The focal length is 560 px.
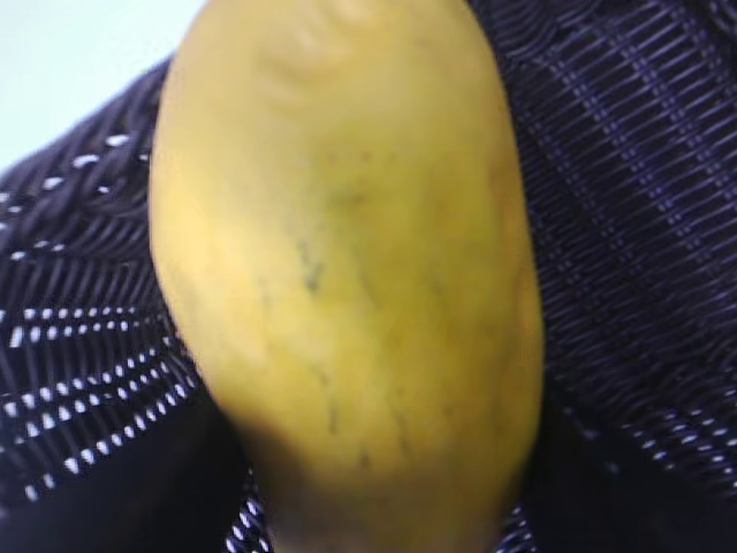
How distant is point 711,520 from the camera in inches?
2.67

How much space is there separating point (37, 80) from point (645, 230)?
0.240m

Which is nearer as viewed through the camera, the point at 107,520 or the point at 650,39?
the point at 107,520

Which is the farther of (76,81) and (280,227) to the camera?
(76,81)

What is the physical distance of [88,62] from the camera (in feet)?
0.740

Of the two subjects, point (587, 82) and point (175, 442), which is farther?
point (587, 82)

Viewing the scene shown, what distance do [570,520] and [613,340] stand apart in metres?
0.128

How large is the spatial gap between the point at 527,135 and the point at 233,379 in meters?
0.150

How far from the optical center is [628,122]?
0.190 metres

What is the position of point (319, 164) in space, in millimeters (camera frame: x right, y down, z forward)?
(-6, -12, 70)

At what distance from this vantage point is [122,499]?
0.235 ft

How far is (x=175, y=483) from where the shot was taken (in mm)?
81

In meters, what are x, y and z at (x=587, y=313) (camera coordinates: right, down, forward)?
(0.078, 0.019, 0.205)

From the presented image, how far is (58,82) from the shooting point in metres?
0.228

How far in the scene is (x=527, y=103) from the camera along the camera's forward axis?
193mm

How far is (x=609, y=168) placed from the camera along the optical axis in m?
0.195

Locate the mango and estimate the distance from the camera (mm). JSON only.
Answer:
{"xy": [346, 289], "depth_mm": 72}

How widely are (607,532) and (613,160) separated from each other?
0.145 metres
